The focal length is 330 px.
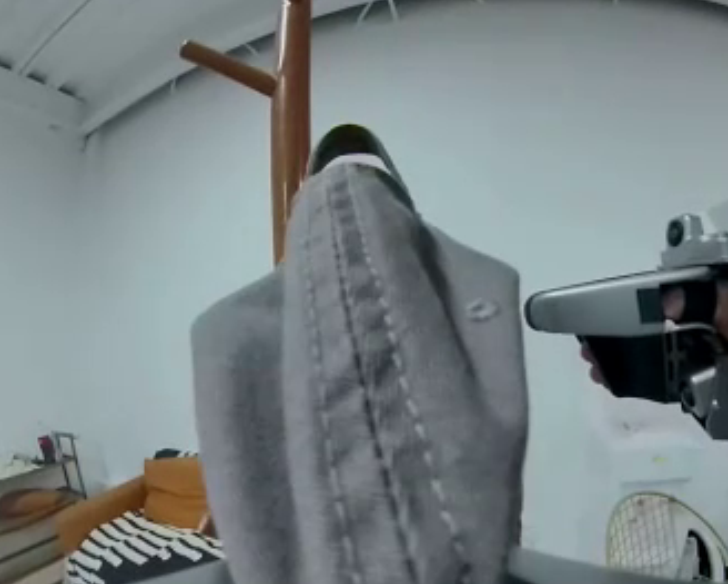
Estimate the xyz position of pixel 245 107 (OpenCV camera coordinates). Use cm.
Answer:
(-60.2, -95.9, 165.0)

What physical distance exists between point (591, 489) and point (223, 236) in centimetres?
188.0

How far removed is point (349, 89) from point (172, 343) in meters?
1.480

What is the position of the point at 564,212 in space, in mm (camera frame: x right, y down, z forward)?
(723, -320, 1129)

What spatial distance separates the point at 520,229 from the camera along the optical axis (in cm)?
117.0

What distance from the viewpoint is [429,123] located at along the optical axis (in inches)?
52.10

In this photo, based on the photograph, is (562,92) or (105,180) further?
(105,180)

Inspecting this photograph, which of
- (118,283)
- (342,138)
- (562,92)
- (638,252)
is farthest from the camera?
(118,283)

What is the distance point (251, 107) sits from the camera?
1.636 metres

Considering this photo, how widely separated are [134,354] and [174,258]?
0.598m

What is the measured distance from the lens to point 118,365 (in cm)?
172.4

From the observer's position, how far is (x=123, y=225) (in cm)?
182.5

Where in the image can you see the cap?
(362,467)

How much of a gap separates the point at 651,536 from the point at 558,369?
0.636m

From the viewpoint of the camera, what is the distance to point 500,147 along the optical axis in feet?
4.032

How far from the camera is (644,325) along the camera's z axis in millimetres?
144

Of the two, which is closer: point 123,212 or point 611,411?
point 611,411

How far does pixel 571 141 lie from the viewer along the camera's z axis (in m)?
1.150
